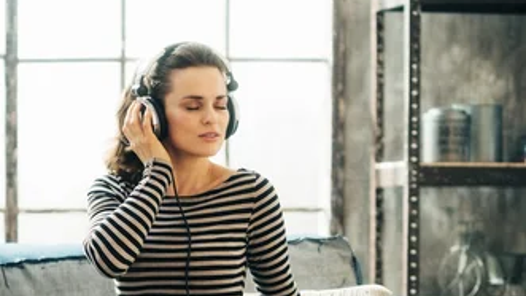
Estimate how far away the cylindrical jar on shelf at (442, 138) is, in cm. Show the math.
Opposite edges: (445, 106), (445, 163)
Real size ≈ 16.2 cm
Size in pixels = 163 − 106 = 57 px
Focal length ≈ 1580 px
Distance from the camera = focal length × real size ÷ size in pixels = 1580 × 16.2 ÷ 57 = 449.1 cm
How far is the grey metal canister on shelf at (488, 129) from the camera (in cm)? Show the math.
Opposite edges: (485, 103), (486, 163)
Real size ≈ 17.4 cm
Size in pixels = √((486 − 485)² + (163 − 103)²) = 60 px
Distance from the camera = focal length × real size ÷ size in pixels = 1580 × 17.4 ÷ 60 = 458.2 cm
